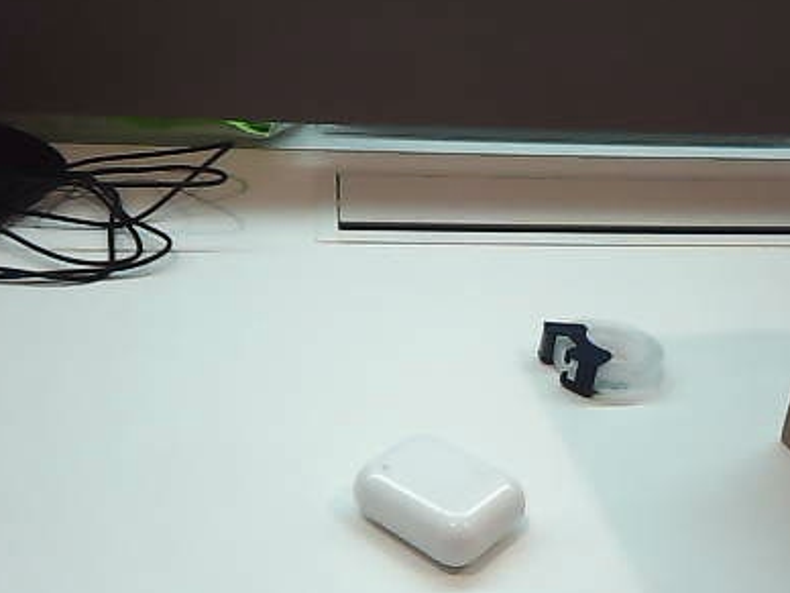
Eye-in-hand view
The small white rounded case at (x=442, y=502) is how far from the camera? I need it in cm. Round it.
31
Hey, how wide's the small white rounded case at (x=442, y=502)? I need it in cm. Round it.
5
